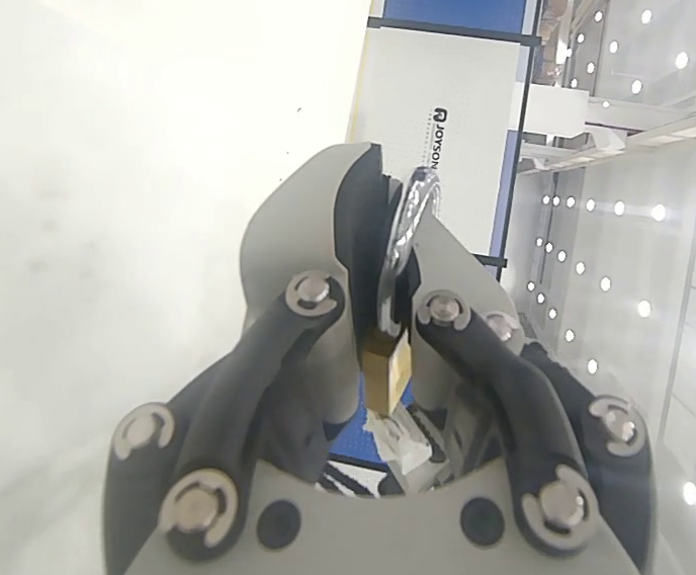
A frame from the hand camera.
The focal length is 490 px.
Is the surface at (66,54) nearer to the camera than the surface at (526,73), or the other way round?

The nearer one is the surface at (66,54).

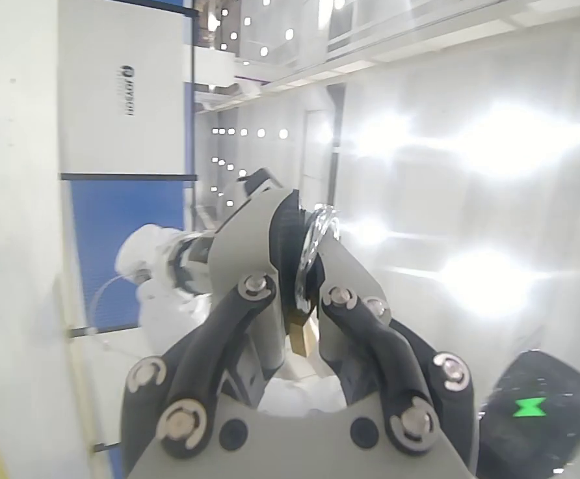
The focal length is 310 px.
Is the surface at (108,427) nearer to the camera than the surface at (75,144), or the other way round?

The nearer one is the surface at (75,144).

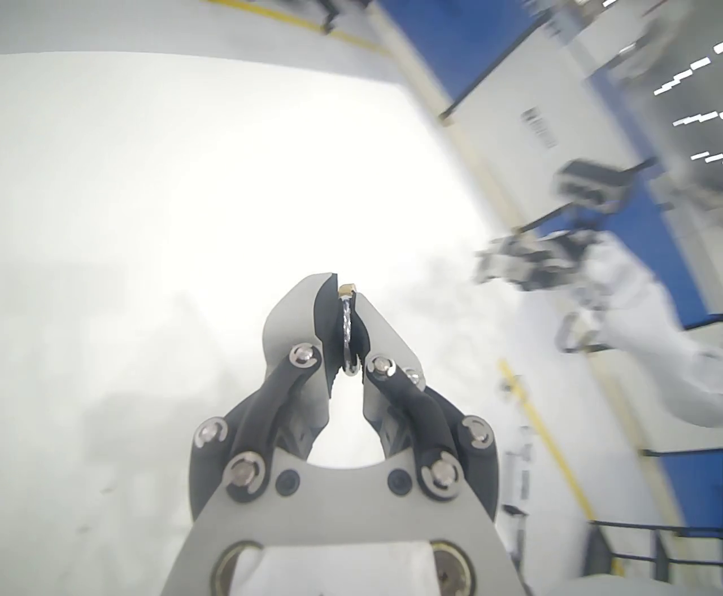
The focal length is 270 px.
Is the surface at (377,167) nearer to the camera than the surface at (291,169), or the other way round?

The nearer one is the surface at (291,169).

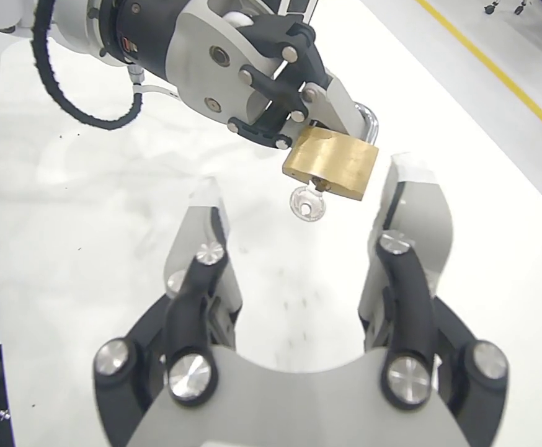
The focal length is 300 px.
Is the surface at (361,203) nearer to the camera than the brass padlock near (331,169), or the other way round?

The nearer one is the brass padlock near (331,169).

